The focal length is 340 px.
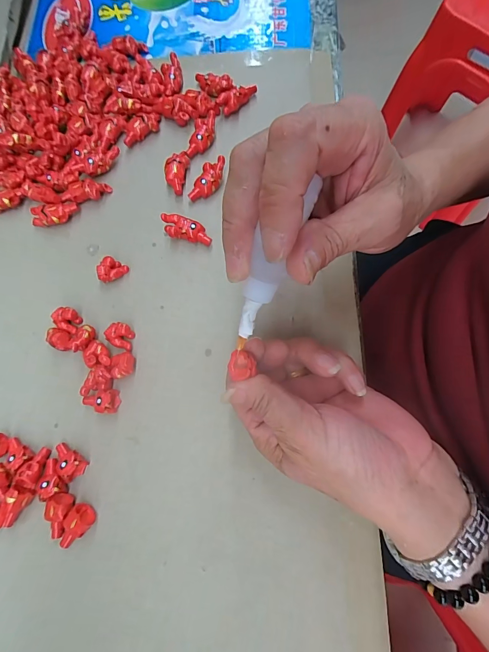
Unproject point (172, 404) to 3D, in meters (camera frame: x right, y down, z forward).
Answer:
(-0.053, 0.058, 0.245)

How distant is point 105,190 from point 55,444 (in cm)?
21.0

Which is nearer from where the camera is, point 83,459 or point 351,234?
point 351,234

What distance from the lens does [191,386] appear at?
9.76 inches

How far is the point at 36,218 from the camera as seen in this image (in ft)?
0.946

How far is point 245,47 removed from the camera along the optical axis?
330 mm

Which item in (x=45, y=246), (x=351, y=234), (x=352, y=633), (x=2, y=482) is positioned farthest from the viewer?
(x=45, y=246)

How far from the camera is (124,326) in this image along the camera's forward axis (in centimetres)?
25.4

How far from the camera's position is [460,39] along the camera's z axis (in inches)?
26.83

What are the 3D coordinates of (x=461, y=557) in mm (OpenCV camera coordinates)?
(111, 118, 171)

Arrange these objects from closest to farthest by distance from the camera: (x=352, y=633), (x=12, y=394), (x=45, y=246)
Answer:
1. (x=352, y=633)
2. (x=12, y=394)
3. (x=45, y=246)

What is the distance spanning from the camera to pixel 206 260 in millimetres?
274

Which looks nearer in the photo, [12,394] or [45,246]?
[12,394]

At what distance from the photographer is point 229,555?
21.9 centimetres

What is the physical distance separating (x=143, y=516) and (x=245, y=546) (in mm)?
71

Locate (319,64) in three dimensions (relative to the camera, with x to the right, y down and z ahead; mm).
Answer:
(74, -256, 328)

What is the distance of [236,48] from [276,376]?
0.328m

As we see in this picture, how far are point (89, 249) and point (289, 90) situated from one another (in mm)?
241

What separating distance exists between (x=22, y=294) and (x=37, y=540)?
0.605ft

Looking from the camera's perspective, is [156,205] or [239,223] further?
[156,205]

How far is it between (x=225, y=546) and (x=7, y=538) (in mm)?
153

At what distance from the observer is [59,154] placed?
0.296m

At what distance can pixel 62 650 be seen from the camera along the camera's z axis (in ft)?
0.686
